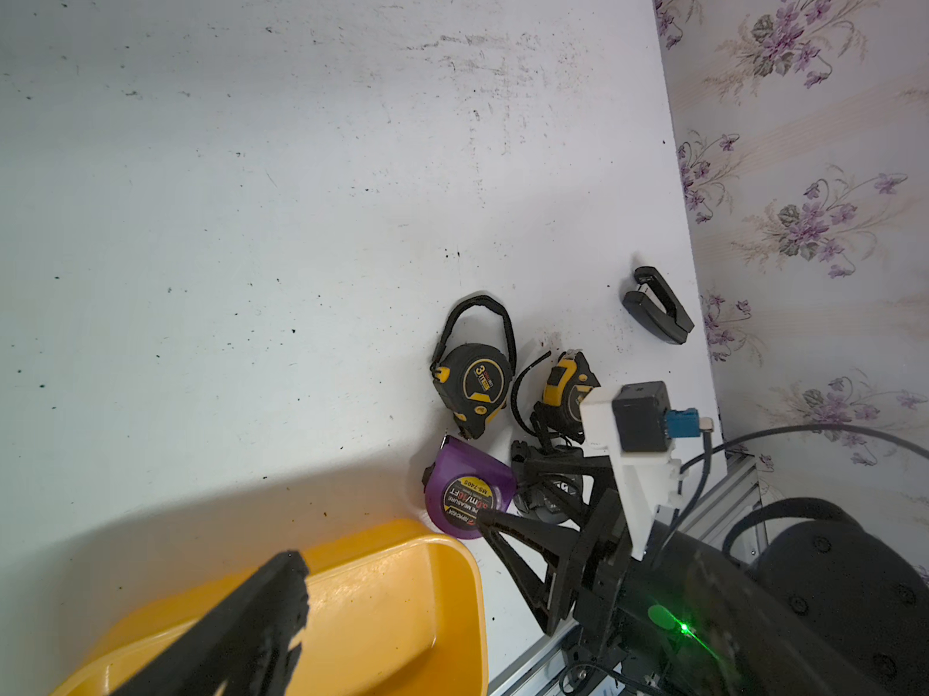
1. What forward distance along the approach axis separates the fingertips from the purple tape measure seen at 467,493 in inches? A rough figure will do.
7 inches
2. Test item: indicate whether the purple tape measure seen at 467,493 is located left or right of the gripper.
left
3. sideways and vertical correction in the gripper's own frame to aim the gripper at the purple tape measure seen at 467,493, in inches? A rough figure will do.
left by 1 inch; down by 6 inches
